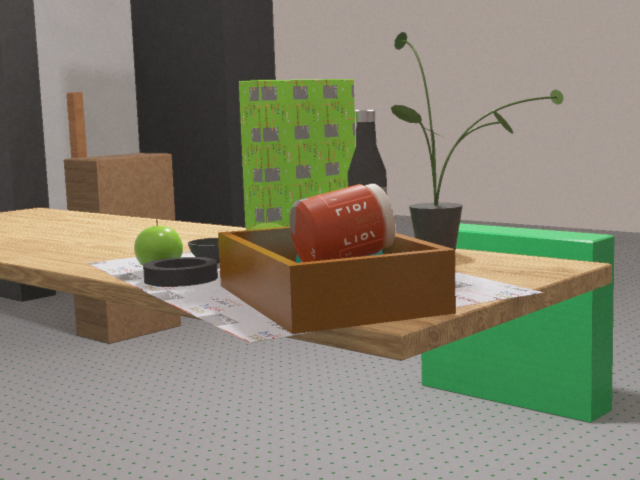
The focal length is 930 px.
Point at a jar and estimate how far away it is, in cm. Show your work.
Pixel: (342, 224)
Edges: (292, 238), (393, 212)
Apparent span = √((393 - 292)² + (238 - 212)²) = 104 px
Real span ≈ 12.8 cm
Depth = focal length · real span / apparent span = 930 · 12.8 / 104 = 114.5 cm
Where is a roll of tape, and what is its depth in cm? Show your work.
Pixel: (180, 275)
Edges: (143, 272), (217, 272)
Apparent span = 217 - 143 = 74 px
Real span ≈ 10.3 cm
Depth = focal length · real span / apparent span = 930 · 10.3 / 74 = 129.4 cm
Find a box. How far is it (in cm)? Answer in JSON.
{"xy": [294, 143], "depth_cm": 149.0}
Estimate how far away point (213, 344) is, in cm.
337.8
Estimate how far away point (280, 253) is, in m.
1.29
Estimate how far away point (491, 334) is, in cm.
261.6
